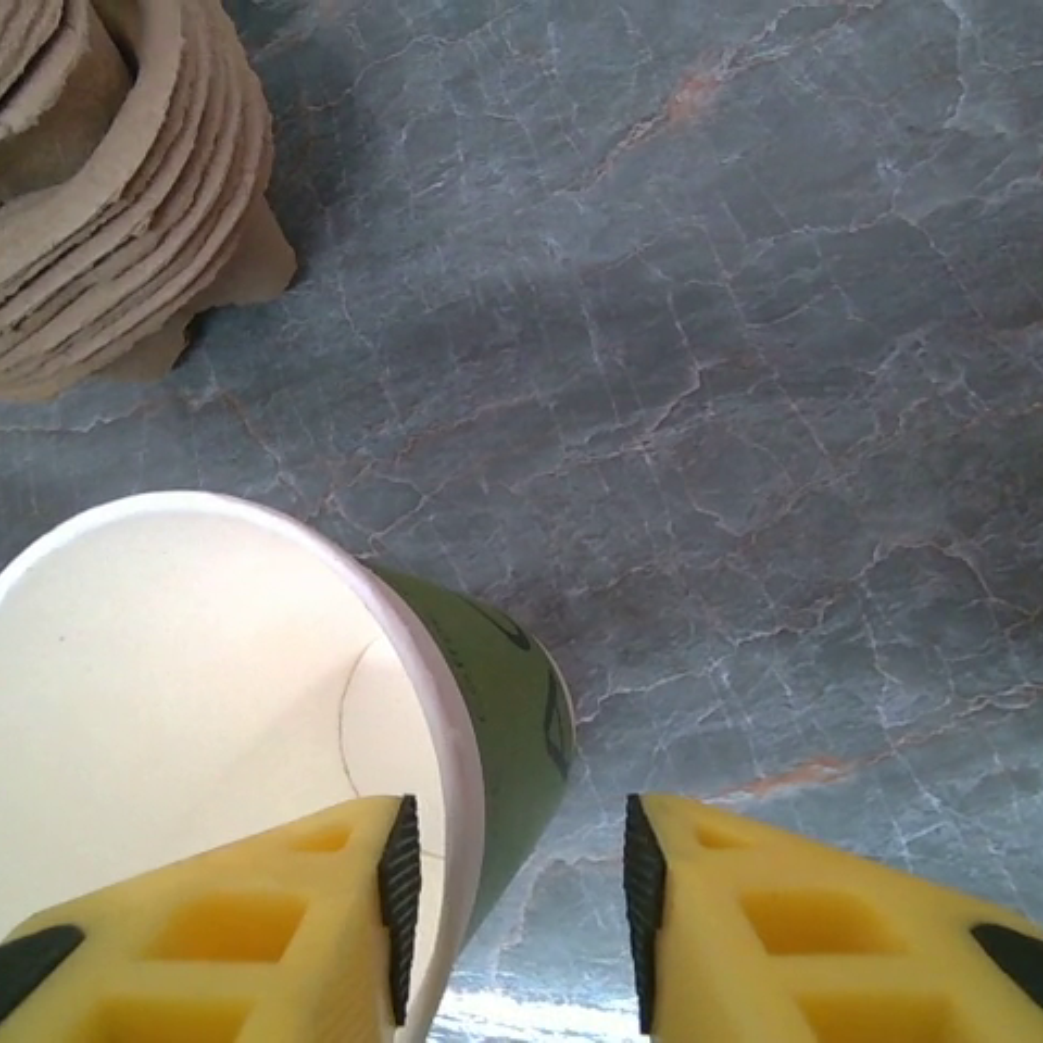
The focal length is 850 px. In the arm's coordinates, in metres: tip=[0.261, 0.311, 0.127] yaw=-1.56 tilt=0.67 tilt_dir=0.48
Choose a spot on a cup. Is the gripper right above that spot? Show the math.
Cup: at (185, 674)
Where the gripper would land: (683, 727)
Error right in the image: about -0.082 m
Error up in the image: about 0.014 m
Image right, in the arm's axes = (cos(yaw), sin(yaw)) = (cos(-1.56), sin(-1.56)) = (0.011, -1.000)
Image up, in the arm's axes = (-sin(yaw), cos(yaw)) = (1.000, 0.011)
Move = error right * image right + error up * image up = -0.082 * (0.011, -1.000) + 0.014 * (1.000, 0.011) = (0.013, 0.082) m
New position = tip + move = (0.261, 0.311) + (0.013, 0.082) = (0.274, 0.393) m
Distance to move = sqrt(0.013^2 + 0.082^2) = 0.083 m
Lined up (within 0.02 m)? 0.083 >= 0.02, so no
